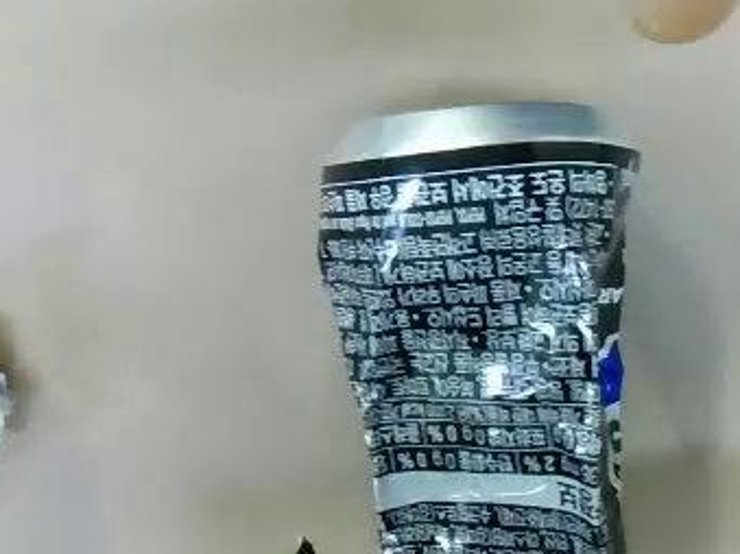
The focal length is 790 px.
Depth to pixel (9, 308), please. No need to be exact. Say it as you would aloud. One hundred seventy-two millimetres.
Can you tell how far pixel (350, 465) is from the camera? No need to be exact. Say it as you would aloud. One hundred sixty-six millimetres.
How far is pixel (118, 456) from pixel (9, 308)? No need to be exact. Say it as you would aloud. Forty-three millimetres.
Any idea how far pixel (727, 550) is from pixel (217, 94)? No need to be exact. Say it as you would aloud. One hundred forty-eight millimetres.
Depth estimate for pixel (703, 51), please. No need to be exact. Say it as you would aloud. One hundred forty-three millimetres.
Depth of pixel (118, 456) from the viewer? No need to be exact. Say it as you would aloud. One hundred seventy-four millimetres.
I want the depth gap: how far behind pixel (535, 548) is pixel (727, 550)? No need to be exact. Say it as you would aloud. Fifty-one millimetres.
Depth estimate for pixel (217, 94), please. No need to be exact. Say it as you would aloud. One hundred fifty-eight millimetres.
